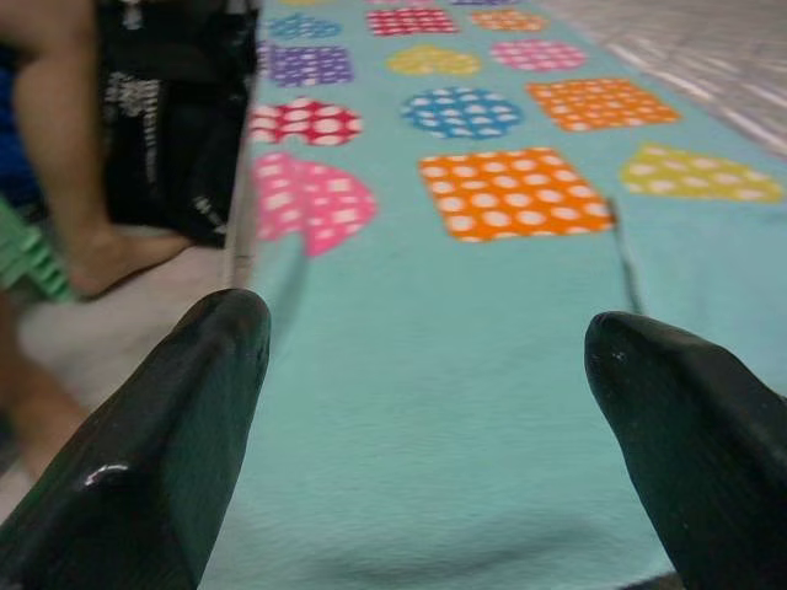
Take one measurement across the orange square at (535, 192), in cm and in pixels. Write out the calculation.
True size ≈ 13.5 cm
Edges: (434, 201), (590, 188)
Size in the image = sqrt((590 - 434)^2 + (201 - 188)^2) = 157 px
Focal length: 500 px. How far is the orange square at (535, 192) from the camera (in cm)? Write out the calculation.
Depth = focal length * true size / size in the image = 500 * 13.5 / 157 = 43.0 cm
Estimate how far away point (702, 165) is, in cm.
45.9
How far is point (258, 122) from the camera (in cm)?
51.5
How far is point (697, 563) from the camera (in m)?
0.07
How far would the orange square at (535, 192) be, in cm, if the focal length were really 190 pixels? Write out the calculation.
Depth = focal length * true size / size in the image = 190 * 13.5 / 157 = 16.3 cm
